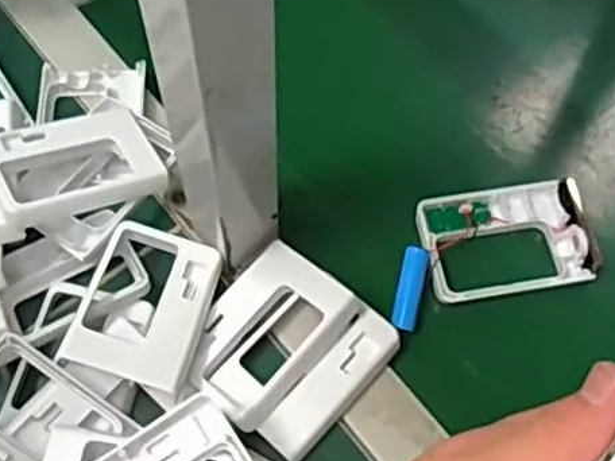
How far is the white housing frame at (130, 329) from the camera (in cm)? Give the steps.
Edges: (178, 236), (114, 378)
Physical span: about 8.5 cm
Apparent span = sqrt((178 - 114)^2 + (378 - 236)^2) = 156 px
Focal length: about 800 px
Depth = focal length * physical span / apparent span = 800 * 8.5 / 156 = 43.6 cm
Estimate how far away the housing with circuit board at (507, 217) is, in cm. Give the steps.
Edges: (425, 250), (588, 224)
Physical span: about 10.0 cm
Apparent span = sqrt((588 - 425)^2 + (250 - 224)^2) = 165 px
Depth = focal length * physical span / apparent span = 800 * 10.0 / 165 = 48.5 cm
